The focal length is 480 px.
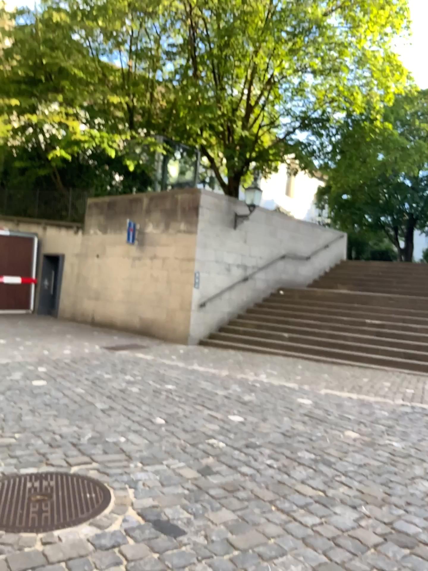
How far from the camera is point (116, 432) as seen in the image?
415 centimetres

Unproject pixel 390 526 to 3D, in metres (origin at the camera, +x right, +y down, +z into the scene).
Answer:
(1.00, 1.39, 2.71)

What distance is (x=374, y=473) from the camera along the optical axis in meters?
3.53

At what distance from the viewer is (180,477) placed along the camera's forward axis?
129 inches

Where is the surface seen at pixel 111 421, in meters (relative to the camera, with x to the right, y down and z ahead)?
(-0.95, 1.32, 4.47)

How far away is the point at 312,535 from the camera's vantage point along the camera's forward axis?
2.56 m

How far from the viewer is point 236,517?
271 cm

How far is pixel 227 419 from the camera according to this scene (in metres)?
4.78

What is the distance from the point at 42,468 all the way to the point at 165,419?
5.10 feet

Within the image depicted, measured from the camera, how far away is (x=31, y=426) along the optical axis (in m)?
4.18

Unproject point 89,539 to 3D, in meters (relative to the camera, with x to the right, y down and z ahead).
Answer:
(-0.60, 1.25, 2.31)

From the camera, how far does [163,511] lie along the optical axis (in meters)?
2.72

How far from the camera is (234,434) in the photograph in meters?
4.30

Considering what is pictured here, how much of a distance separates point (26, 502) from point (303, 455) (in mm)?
2109
